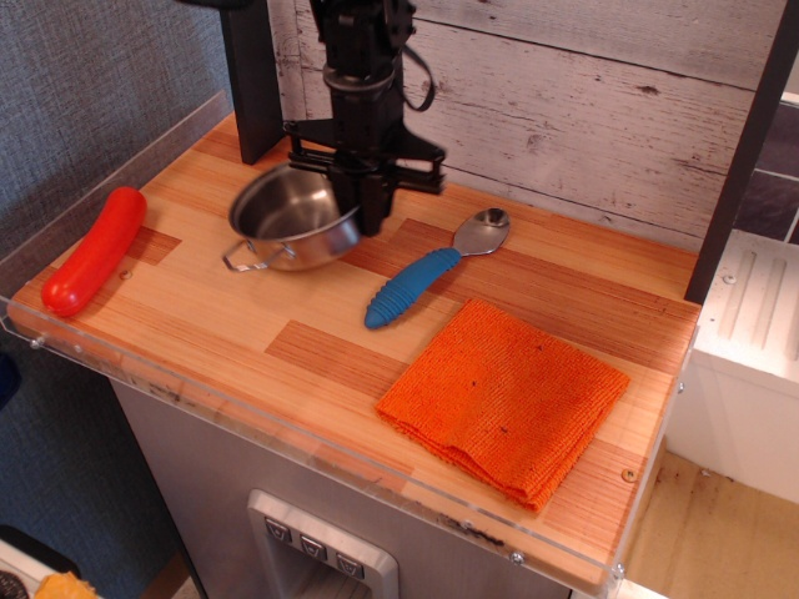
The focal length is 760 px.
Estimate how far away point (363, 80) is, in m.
0.412
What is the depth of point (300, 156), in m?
0.477
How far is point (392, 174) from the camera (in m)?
0.460
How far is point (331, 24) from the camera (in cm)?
39.5
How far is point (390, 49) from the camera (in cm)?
40.4
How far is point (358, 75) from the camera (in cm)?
41.1
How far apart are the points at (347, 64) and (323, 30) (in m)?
0.023
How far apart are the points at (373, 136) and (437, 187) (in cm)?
5.0
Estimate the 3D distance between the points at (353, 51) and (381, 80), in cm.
2.2
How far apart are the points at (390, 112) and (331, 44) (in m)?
0.059
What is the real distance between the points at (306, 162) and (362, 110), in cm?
6.7
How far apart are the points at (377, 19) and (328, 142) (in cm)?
8.6
